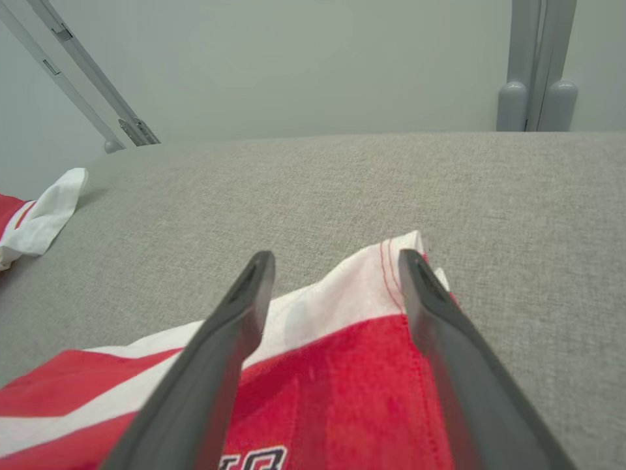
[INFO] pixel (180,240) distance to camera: 9.8 in
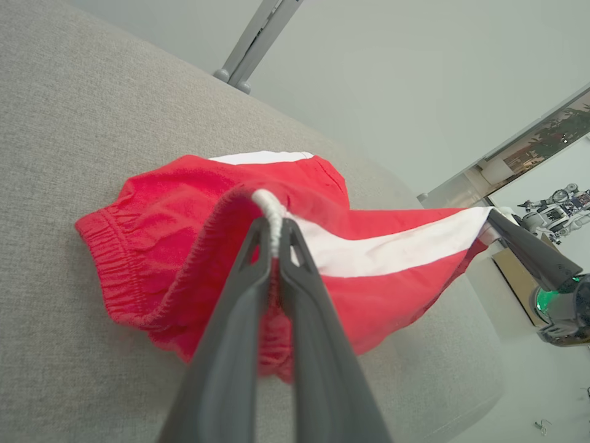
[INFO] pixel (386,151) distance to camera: 45.0 in
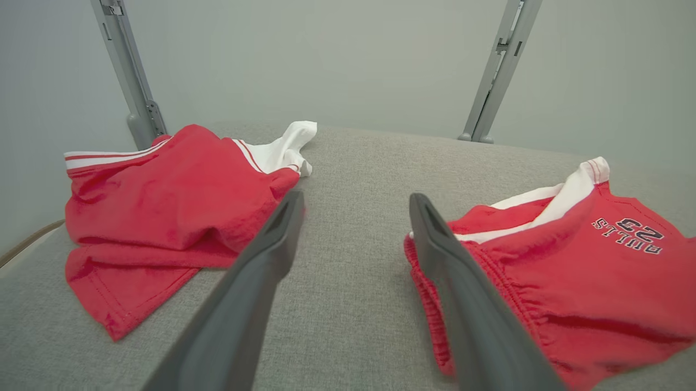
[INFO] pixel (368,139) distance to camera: 16.6 in
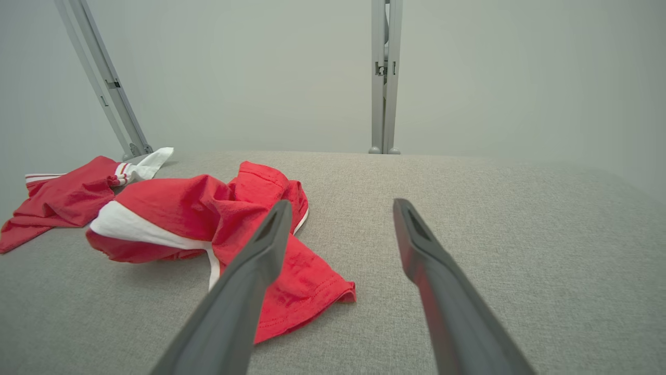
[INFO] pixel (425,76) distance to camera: 28.5 in
